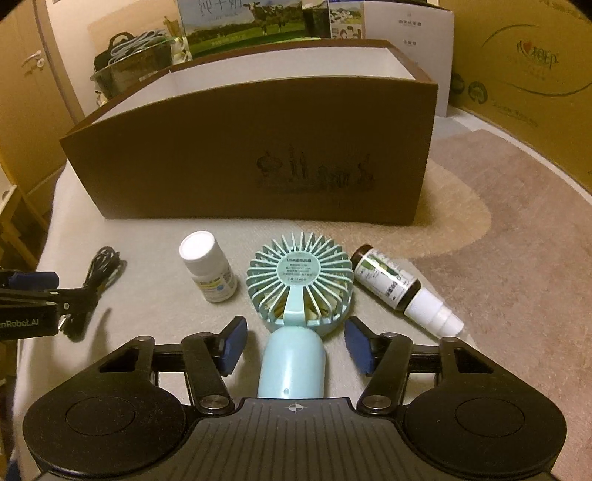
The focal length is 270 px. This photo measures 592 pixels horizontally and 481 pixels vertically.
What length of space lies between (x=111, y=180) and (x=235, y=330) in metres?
0.212

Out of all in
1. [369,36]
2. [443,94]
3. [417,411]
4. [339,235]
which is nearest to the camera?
[417,411]

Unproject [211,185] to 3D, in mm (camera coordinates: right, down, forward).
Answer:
(-68, -57, 213)

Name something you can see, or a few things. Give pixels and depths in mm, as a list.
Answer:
- white nozzle [427, 309]: 147 mm
- small white plastic pill bottle [207, 266]: 161 mm
- grey-covered bench [148, 237]: 243 mm
- pale blue plastic handheld fan [296, 292]: 146 mm

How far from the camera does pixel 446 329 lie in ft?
0.462

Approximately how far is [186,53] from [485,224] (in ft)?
2.210

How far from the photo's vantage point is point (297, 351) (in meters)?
0.132

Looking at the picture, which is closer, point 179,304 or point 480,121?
point 179,304

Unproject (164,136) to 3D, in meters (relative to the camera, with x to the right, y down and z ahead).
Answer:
(-0.099, -0.090, 0.179)

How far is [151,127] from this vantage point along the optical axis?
17.3cm

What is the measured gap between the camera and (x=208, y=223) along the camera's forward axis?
0.242m

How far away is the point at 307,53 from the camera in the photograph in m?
0.304

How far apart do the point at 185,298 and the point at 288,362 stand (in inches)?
4.10

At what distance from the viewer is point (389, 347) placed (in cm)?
8.6

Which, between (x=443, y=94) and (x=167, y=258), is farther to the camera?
(x=443, y=94)

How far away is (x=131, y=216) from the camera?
0.262m

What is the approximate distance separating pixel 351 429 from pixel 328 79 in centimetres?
16.2

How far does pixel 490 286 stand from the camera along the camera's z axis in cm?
16.7
